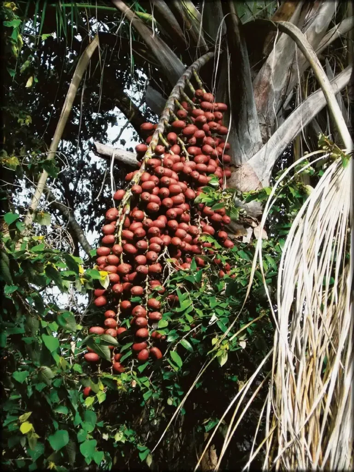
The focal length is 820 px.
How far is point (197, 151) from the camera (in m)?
2.928
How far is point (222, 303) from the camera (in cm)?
251.9
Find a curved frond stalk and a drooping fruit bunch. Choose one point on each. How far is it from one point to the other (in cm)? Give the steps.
Curved frond stalk: pixel (61, 125), depth ≈ 307.6 cm
Drooping fruit bunch: pixel (162, 222), depth ≈ 270.9 cm
Offset across the image ≈ 53.5 cm
Depth offset = 307.6 - 270.9 = 36.7 cm
Distance = √(offset across the image² + depth offset²) = √(53.5² + 36.7²) = 64.9 cm
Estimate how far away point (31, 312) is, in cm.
226.8
